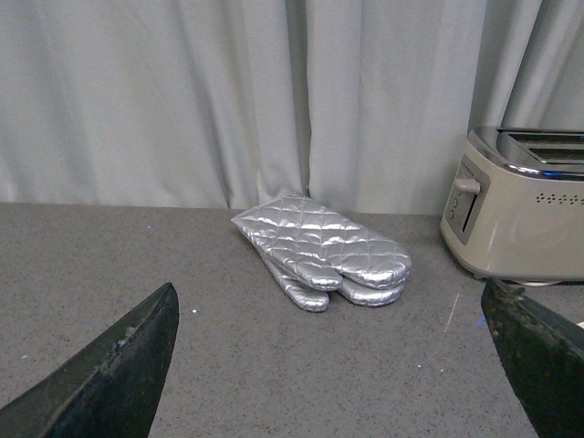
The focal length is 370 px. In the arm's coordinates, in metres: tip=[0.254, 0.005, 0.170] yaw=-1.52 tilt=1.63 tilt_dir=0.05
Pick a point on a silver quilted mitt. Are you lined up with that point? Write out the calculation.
Silver quilted mitt: at (323, 251)
Where the gripper would land if it went straight down: below the image
Offset right in the image ≈ 0.044 m
Offset up in the image ≈ 0.385 m
Image right, in the arm's axes = (cos(yaw), sin(yaw)) = (cos(-1.52), sin(-1.52)) = (0.051, -0.999)
Image up, in the arm's axes = (-sin(yaw), cos(yaw)) = (0.999, 0.051)
Move = offset right * image right + offset up * image up = 0.044 * (0.051, -0.999) + 0.385 * (0.999, 0.051) = (0.387, -0.024) m
New position = tip + move = (0.254, 0.005) + (0.387, -0.024) = (0.641, -0.019) m
Distance to move = sqrt(0.387^2 + (-0.024)^2) = 0.388 m
Lined up (within 0.02 m)? 0.388 >= 0.02, so no
